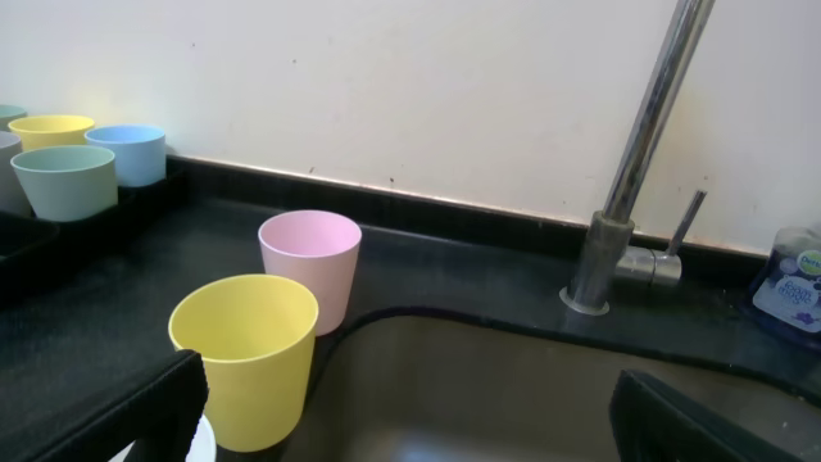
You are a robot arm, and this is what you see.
(1) How far apart are the jaw tips and the yellow cup seen at column 244, row 320 in centimetres?
Solution: About 19.8 centimeters
(2) The faucet seen at column 611, row 261 sits on which side of the fingers, left or right?
Solution: Right
(3) Ignoring left-right and up-down, how far ahead of the fingers along the approach axis is the faucet seen at column 611, row 261 in centimetres?
Solution: About 25.5 centimeters
(4) does the tool need to go right to center on the pink cup seen at column 309, row 238
Solution: No
